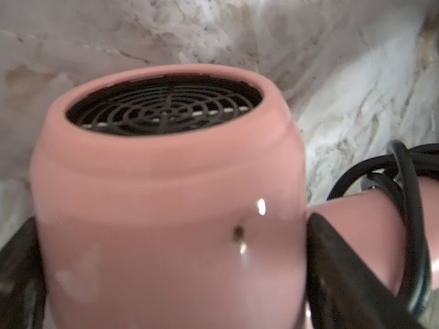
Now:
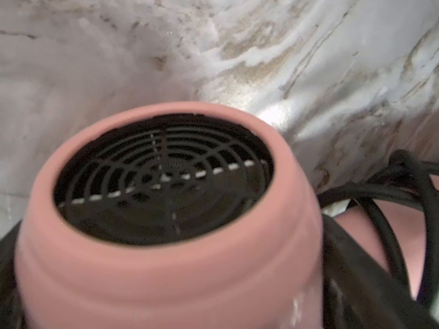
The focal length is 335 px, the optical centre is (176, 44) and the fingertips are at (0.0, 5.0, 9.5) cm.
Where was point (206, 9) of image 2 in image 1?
[255, 57]
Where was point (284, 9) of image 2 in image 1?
[297, 64]
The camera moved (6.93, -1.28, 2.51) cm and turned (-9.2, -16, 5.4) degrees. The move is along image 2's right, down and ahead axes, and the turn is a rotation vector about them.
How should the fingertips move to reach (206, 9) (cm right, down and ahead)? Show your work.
Same point in image 1: (255, 57)
Lens distortion: small
Corrected for the turn = (255, 57) rotated by (9.2, 16, -5.4) degrees = (363, -12)
Shift in x = 363 - 206 = 157 px
Pixels from centre = 363 - 176 = 187 px
Depth = (focal length * move right - pixels from centre * move ahead) / shift = (335 * 6.93 - 187 * 2.51) / 157 = (2321.55 - 469.37) / 157 = 1852.18 / 157 = 11.8 cm
Right of the camera = (x - centre x) * depth / focal length = (206 - 176) * 11.8 / 335 = 1.1 cm
Down from the camera = (y - centre y) * depth / focal length = (9 - 44) * 11.8 / 335 = -1.2 cm
From the fingertips = (right, down, depth) - fingertips = (1.1, -1.2, 11.8) - (0.0, 5.0, 9.5) = (1.1, -6.2, 2.3) cm
Between the fingers? no
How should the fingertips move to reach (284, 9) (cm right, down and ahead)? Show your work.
Same point in image 1: (297, 64)
Lens distortion: small
Corrected for the turn = (297, 64) rotated by (9.2, 16, -5.4) degrees = (418, -10)
Shift in x = 418 - 284 = 134 px
Pixels from centre = 418 - 176 = 242 px
Depth = (focal length * move right - pixels from centre * move ahead) / shift = (335 * 6.93 - 242 * 2.51) / 134 = (2321.55 - 607.42) / 134 = 1714.13 / 134 = 12.8 cm
Right of the camera = (x - centre x) * depth / focal length = (284 - 176) * 12.8 / 335 = 4.1 cm
Down from the camera = (y - centre y) * depth / focal length = (9 - 44) * 12.8 / 335 = -1.3 cm
From the fingertips = (right, down, depth) - fingertips = (4.1, -1.3, 12.8) - (0.0, 5.0, 9.5) = (4.1, -6.3, 3.3) cm
Between the fingers? no
